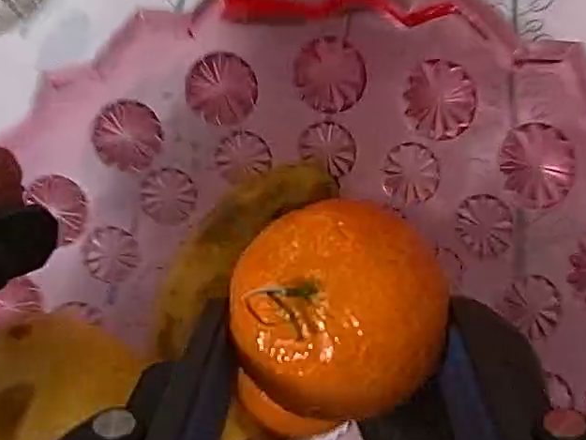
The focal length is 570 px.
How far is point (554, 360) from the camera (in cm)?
17.1
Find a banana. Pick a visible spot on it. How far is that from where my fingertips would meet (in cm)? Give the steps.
Where the fingertips would meet: at (341, 322), depth ≈ 12.9 cm
Banana: at (206, 257), depth ≈ 19.7 cm
Forward = object depth − fingertip depth = 19.7 − 12.9 = 6.8 cm
Right of the fingertips ≈ -4.7 cm
Down from the fingertips ≈ -0.4 cm
Straight-line distance = √(forward² + right² + down²) = √(6.8² + (-4.7)² + (-0.4)²) = 8.3 cm
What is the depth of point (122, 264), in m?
0.22
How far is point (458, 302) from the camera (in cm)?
11.1
